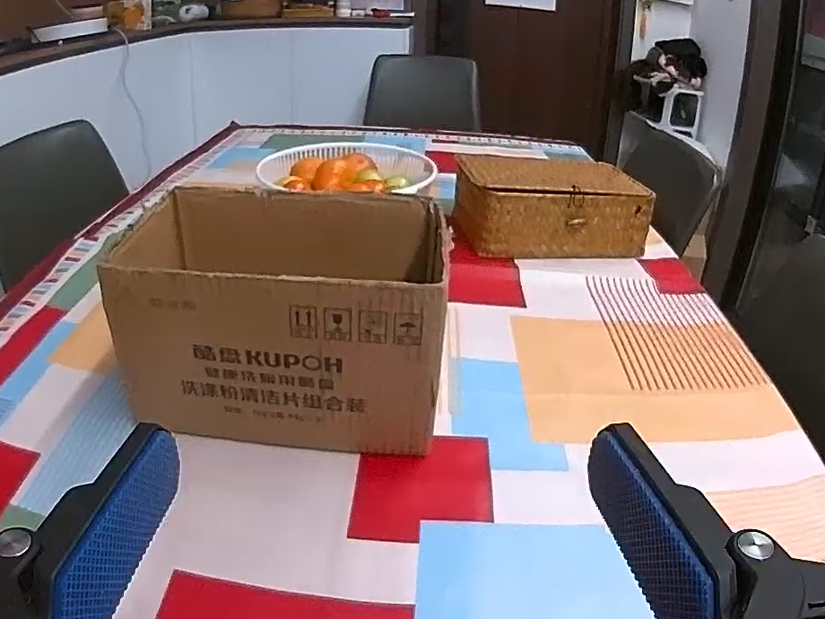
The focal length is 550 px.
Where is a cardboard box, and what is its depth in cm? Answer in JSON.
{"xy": [278, 338], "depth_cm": 34.6}
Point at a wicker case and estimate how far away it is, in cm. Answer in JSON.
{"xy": [553, 205], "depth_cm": 67.4}
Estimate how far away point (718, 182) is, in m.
0.749
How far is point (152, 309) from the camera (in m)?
0.343
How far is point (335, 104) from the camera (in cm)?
212.2
